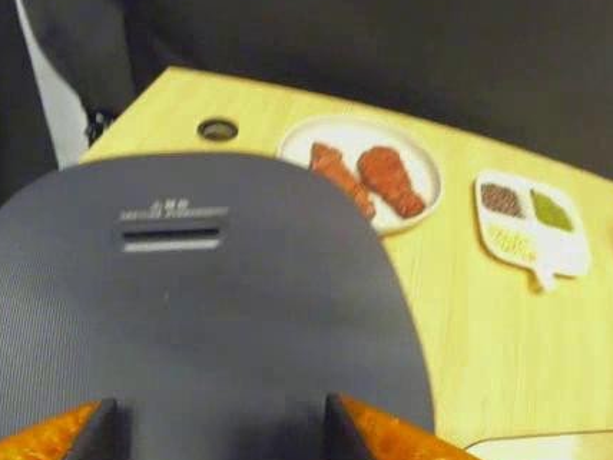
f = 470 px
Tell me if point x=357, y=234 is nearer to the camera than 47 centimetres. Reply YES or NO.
YES.
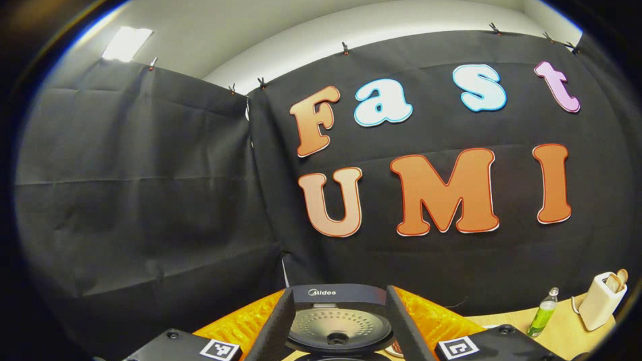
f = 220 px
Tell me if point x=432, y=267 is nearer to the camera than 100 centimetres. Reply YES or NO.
YES.
